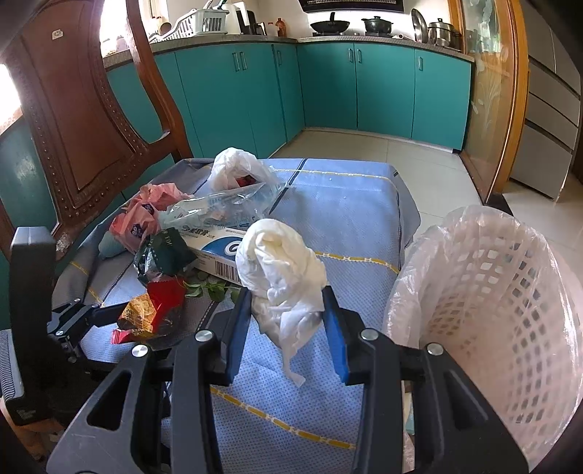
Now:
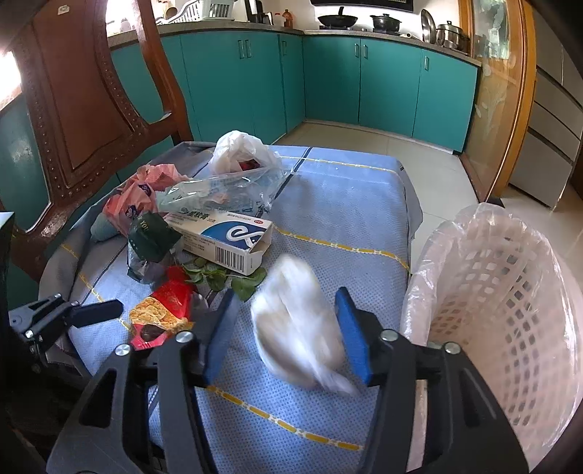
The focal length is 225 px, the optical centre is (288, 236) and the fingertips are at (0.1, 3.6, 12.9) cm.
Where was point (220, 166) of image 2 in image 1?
[218, 183]
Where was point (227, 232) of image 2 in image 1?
[225, 247]
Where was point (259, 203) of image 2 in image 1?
[255, 218]
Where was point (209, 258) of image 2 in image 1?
[210, 271]
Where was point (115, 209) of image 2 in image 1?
[121, 228]
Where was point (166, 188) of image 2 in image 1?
[168, 207]
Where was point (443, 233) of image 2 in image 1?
[429, 238]
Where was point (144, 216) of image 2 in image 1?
[156, 233]
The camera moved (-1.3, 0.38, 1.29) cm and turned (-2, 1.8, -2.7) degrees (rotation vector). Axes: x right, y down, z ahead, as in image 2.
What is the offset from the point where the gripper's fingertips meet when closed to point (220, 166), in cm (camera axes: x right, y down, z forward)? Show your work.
Same point in image 1: (218, 183)
Lens distortion: small
Corrected for the turn = (218, 183) rotated by (2, -1.8, 2.7) degrees = (212, 171)
Disparity in x = 212 − 220 = -8 px, too small to triangulate
Depth by eye ≈ 27.3 cm
Right of the camera ≈ -8.7 cm
Down from the camera ≈ -9.2 cm
From the fingertips = (right, down, depth) − fingertips = (-8.7, -9.2, 27.3) − (0.1, 3.6, 12.9) = (-8.8, -12.8, 14.4) cm
Between the fingers? no
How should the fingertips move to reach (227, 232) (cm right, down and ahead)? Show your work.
Same point in image 1: (225, 247)
Lens distortion: small
Corrected for the turn = (225, 247) rotated by (2, -1.8, 2.7) degrees = (217, 236)
Disparity in x = 217 − 227 = -10 px
Pixels from centre = 217 − 288 = -71 px
Depth = (focal length × move right − pixels from centre × move ahead) ÷ disparity = (225 × (-1.3) − (-71) × 1.29) ÷ (-10) = (-292.5 − (-91.59)) ÷ (-10) = -200.91 ÷ (-10) = 20.1 cm
Right of the camera ≈ -5.6 cm
Down from the camera ≈ -0.4 cm
From the fingertips = (right, down, depth) − fingertips = (-5.6, -0.4, 20.1) − (0.1, 3.6, 12.9) = (-5.7, -4.0, 7.2) cm
Between the fingers? no
